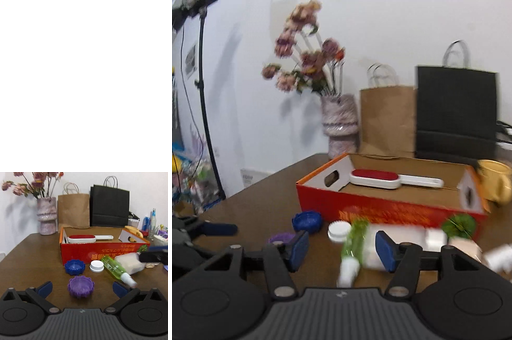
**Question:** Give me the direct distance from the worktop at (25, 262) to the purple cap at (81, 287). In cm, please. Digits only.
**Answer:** 24.7

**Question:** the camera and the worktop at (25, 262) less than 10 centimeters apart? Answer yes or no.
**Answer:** no

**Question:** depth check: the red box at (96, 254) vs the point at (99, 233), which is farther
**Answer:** point at (99, 233)

